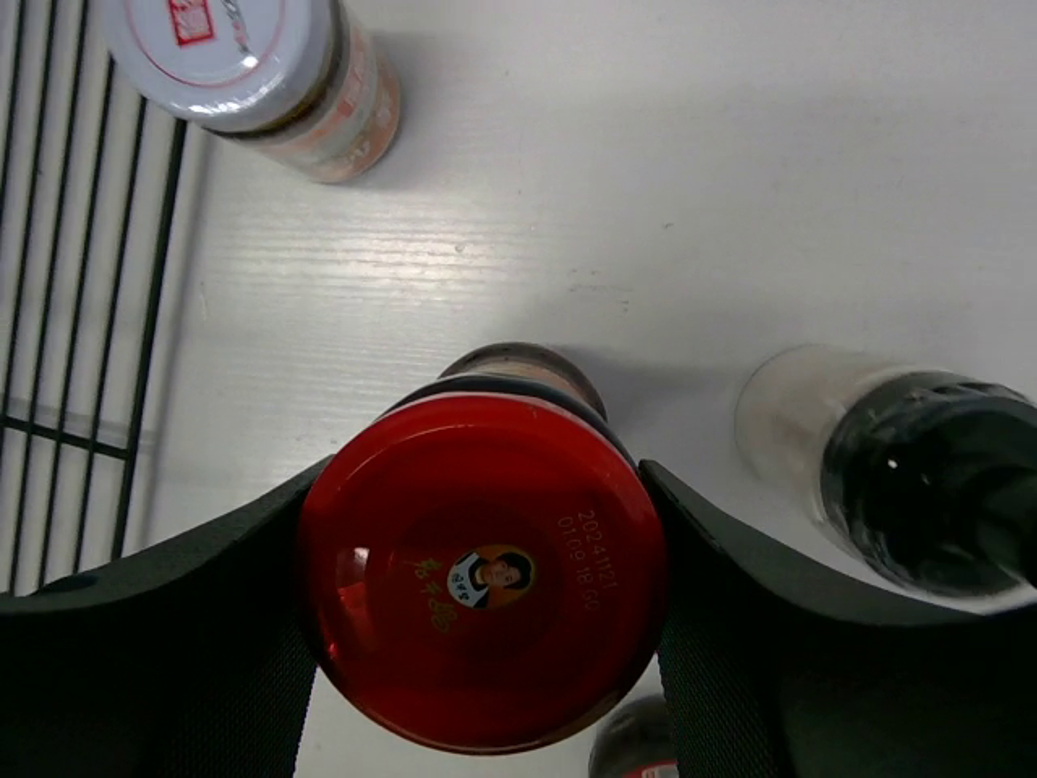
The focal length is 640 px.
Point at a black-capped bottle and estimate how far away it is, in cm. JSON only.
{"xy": [909, 461], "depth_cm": 14.9}
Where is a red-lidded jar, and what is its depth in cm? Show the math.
Position in the image: (483, 551)
Opposite edges: (397, 405), (563, 737)
Size in the image = sqrt((563 - 397)^2 + (737 - 405)^2) = 371 px
Actual size: about 6.3 cm
Distance from the camera = focal length * actual size / size in the image = 640 * 6.3 / 371 = 10.9 cm
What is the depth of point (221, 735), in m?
0.087
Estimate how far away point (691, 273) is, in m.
0.258
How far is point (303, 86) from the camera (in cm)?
17.8
